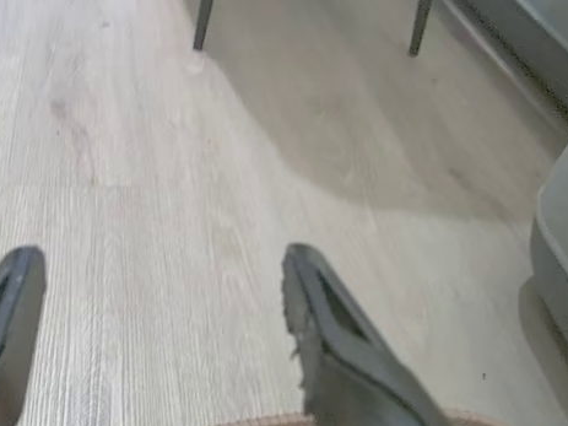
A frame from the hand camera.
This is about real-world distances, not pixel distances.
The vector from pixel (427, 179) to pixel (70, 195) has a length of 47.5 cm.
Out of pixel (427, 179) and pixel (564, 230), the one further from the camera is pixel (427, 179).
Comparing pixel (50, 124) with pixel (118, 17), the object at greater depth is pixel (118, 17).
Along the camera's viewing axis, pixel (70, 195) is 68.2 cm out.
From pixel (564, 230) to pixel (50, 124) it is 60.5 cm.
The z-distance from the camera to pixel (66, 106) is 79.4 cm.
